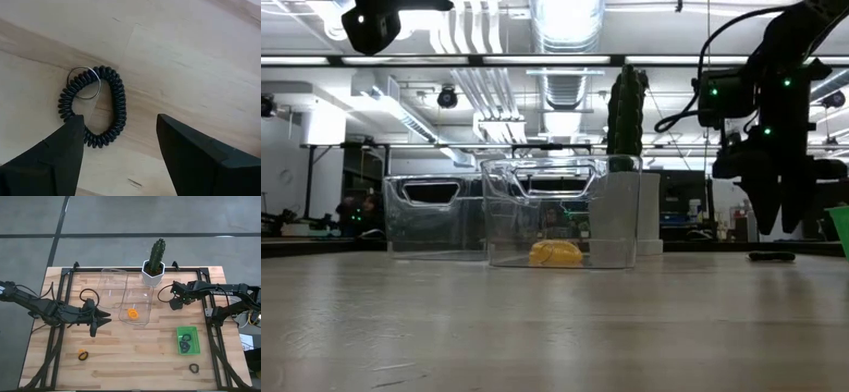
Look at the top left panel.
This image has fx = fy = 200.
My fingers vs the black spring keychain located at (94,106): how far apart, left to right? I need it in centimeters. Left by 1.9 centimeters
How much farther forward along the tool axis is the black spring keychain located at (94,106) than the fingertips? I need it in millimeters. 35 millimeters
